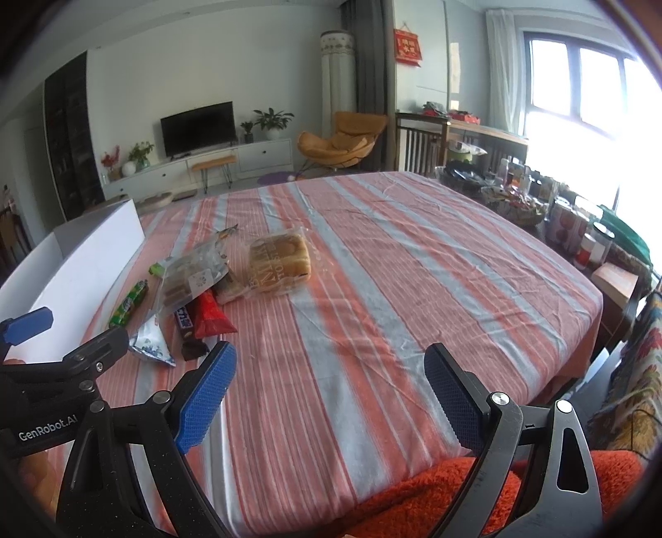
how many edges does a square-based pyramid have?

8 edges

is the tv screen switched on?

No, it's dark

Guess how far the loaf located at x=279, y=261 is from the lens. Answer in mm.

Around 288 millimeters.

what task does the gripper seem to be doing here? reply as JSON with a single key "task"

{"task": "sorting packaged snacks from the table into the white box"}

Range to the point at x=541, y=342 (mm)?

Roughly 214 millimeters from the viewpoint.

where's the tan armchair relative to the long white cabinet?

The armchair is next to the cabinet, on its right.

